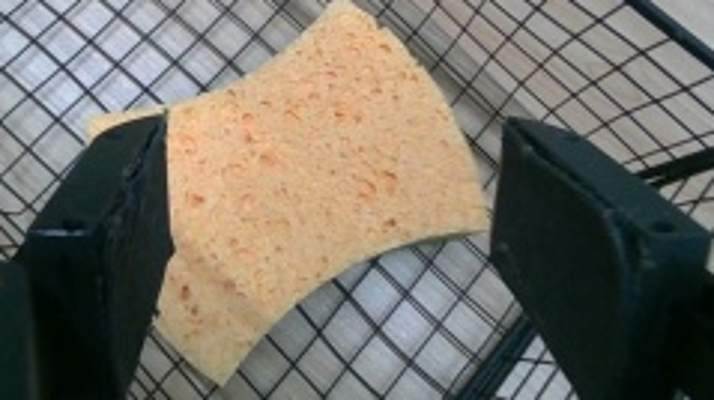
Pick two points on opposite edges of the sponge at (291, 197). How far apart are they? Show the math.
Physical size ≈ 5.8 cm
Endpoints: (227, 89), (336, 274)
Apparent size = √((336 - 227)² + (274 - 89)²) = 215 px
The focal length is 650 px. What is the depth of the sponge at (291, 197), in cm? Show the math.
Distance = focal length · physical size / apparent size = 650 · 5.8 / 215 = 17.5 cm
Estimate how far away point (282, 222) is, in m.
0.170
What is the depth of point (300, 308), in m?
0.190
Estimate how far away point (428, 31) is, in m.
0.220
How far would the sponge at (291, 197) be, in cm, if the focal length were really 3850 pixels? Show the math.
Distance = focal length · physical size / apparent size = 3850 · 5.8 / 215 = 103.9 cm
